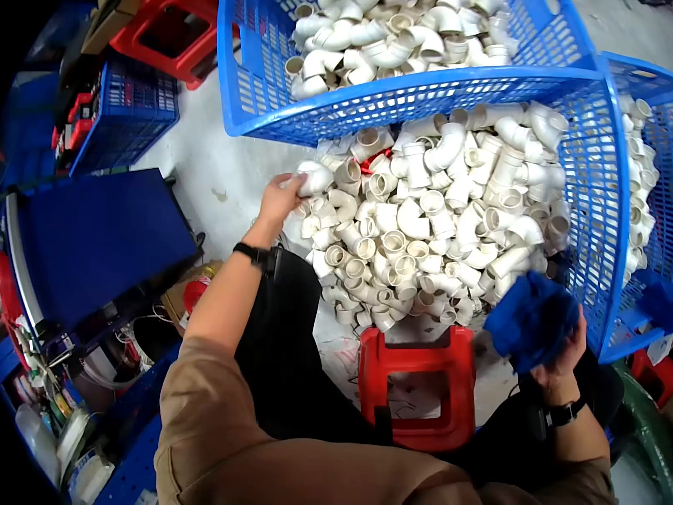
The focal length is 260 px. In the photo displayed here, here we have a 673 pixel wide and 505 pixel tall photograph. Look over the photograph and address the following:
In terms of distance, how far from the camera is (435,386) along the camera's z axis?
95.3 centimetres

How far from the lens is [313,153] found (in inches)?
30.49

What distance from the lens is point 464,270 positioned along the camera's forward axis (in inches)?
26.22

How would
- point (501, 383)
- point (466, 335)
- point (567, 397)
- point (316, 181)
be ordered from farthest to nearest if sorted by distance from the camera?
point (501, 383) > point (466, 335) > point (316, 181) > point (567, 397)

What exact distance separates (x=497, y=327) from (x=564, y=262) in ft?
1.692

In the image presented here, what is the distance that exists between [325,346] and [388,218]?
594 mm

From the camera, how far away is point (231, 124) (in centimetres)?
36.9

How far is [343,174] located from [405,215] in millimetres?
203

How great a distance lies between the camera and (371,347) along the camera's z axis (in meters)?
0.855

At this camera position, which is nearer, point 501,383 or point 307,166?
point 307,166

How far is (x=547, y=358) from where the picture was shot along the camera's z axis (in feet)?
0.812

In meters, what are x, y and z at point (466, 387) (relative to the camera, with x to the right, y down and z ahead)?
(0.357, 0.394, 0.600)

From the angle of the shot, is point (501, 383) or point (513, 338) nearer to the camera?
point (513, 338)

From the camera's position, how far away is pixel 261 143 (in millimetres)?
817

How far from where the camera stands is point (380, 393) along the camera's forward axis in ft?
2.038

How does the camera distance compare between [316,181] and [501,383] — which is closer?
[316,181]

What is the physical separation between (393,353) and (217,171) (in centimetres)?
89.5

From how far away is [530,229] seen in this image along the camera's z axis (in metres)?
0.488

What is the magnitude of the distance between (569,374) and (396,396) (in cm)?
87.3

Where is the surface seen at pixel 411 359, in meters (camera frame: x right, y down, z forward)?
(0.221, 0.332, 0.726)

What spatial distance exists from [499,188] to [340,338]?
0.748 meters

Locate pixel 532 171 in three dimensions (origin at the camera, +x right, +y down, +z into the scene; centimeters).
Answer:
(43.9, -18.8, 44.4)

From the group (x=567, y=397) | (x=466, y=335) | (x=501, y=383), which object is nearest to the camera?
(x=567, y=397)
